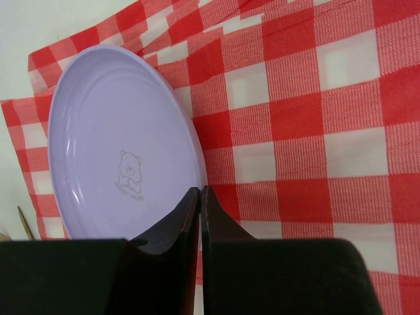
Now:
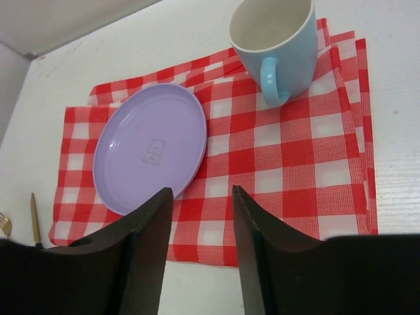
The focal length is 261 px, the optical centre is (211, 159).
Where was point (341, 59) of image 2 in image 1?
out of view
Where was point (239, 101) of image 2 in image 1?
[282, 69]
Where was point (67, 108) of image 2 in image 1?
[2, 103]
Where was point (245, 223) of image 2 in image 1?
on the gripper
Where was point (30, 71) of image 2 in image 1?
out of view
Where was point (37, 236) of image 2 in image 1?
hidden
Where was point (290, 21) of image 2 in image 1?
out of view
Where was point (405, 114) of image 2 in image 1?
out of view
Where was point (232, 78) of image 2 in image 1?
[260, 17]
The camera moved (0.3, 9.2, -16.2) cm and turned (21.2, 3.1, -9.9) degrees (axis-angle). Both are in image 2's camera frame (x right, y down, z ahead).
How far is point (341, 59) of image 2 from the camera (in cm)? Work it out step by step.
Match in image 1: out of view, so can't triangulate
Depth ≈ 29.5 cm
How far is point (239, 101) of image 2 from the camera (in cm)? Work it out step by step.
Match in image 1: (282, 69)
Lens distortion: small
With the camera's turn undone = (282, 69) rotated by (-21.2, -3.1, 9.9) degrees = (269, 180)
Shift in y = 180 - 101 = 79 px
Pixels from centre = 180 - 159 = 21 px
Depth = (focal length * move down - pixels from centre * move ahead) / shift = (261 * 9.2 - 21 * (-16.2)) / 79 = (2401.2 - (-340.2)) / 79 = 2741.4 / 79 = 34.7 cm
